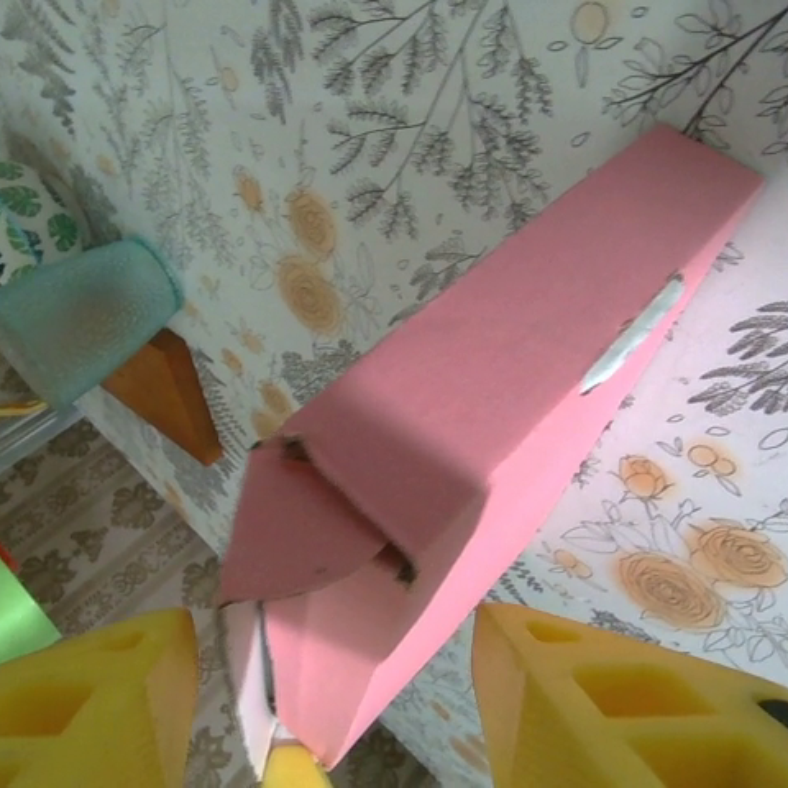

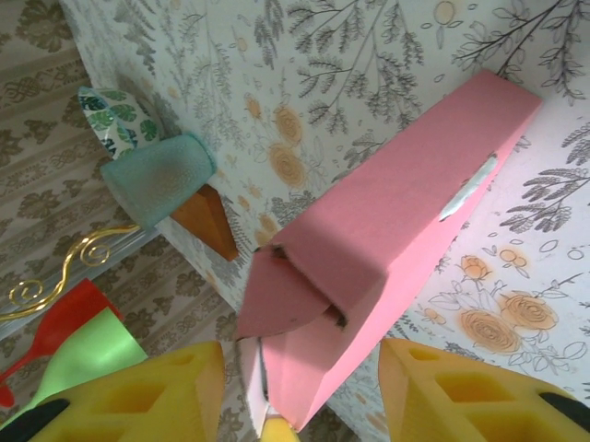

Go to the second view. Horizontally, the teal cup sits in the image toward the left.
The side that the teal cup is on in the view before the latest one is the left.
